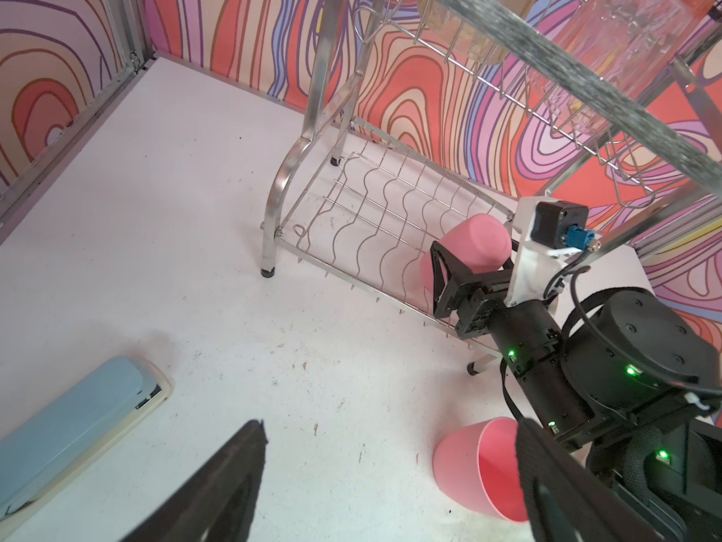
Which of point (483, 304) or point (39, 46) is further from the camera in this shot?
point (39, 46)

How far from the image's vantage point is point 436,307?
12.61 inches

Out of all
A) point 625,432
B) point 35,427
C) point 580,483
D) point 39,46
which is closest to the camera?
point 580,483

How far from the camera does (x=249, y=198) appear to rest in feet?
1.438

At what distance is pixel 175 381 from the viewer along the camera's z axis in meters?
0.318

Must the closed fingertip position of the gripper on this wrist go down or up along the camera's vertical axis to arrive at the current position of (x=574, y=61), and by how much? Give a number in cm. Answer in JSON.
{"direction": "up", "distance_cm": 14.7}

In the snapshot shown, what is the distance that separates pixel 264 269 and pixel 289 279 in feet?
0.111

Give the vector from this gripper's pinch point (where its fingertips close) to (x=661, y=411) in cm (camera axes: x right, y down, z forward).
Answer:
(18.1, 3.4, 8.0)

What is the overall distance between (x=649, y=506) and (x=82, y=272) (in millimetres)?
514

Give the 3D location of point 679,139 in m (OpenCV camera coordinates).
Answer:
(0.170, -0.066, 0.144)

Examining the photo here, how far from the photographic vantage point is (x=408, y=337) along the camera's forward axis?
416 millimetres

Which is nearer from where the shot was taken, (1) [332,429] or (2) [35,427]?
(2) [35,427]

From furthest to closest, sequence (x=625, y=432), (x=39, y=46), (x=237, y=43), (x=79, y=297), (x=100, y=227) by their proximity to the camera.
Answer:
(x=237, y=43)
(x=39, y=46)
(x=100, y=227)
(x=79, y=297)
(x=625, y=432)

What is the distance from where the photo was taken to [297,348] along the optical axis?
1.201 ft

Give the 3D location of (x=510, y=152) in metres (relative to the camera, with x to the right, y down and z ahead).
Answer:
(0.318, -0.235, 0.609)

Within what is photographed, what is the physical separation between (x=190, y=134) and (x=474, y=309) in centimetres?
44.9

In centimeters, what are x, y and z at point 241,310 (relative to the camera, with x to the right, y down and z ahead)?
(-13.6, 4.3, 36.6)

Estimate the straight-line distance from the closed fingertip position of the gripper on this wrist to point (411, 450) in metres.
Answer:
0.300

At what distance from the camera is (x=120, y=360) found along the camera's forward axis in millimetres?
257

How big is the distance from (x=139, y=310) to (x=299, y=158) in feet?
0.727

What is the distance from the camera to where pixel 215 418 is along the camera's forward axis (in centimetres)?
31.3

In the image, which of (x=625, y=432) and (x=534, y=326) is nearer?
(x=625, y=432)

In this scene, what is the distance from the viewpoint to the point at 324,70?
10.01 inches

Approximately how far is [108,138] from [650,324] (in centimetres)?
58.5

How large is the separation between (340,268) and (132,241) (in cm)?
23.8

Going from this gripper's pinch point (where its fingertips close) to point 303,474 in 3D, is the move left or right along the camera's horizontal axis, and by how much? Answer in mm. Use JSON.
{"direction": "left", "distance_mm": 65}

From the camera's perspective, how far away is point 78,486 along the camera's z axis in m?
0.268
